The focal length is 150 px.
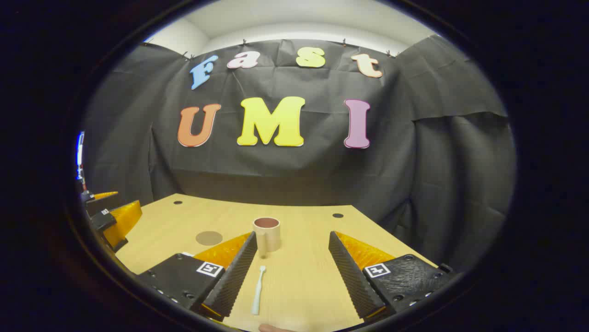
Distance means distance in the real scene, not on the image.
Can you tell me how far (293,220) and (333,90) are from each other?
2.783 ft

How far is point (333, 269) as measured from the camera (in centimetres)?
29.8

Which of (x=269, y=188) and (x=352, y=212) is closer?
(x=352, y=212)

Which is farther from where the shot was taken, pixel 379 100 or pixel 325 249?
pixel 379 100

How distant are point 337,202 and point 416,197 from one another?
0.513 meters

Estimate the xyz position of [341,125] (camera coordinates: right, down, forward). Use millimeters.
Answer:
(246, -275, 742)

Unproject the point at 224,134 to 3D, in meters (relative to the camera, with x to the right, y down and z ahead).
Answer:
(-0.430, -0.237, 0.784)

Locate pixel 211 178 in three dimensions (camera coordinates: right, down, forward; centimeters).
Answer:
(-51.0, 6.0, 78.6)

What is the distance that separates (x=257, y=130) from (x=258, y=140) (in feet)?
0.220

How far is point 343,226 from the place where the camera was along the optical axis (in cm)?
55.5

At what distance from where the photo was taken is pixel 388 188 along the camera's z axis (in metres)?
0.751

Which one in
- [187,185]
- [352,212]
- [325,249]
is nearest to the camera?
[325,249]

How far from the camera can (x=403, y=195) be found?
0.733 metres

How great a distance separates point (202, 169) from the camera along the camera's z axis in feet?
2.560

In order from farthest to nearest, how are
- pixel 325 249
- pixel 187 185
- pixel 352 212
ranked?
pixel 187 185, pixel 352 212, pixel 325 249

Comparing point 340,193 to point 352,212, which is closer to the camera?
point 352,212

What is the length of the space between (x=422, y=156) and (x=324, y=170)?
614 mm

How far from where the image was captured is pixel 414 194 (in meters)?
0.673

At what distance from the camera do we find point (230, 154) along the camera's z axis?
2.562ft

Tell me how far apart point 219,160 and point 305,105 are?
0.611 metres

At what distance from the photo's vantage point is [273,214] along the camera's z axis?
0.676 meters

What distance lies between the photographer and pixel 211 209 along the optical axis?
65.5cm

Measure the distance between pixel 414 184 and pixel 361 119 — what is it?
21.88 inches
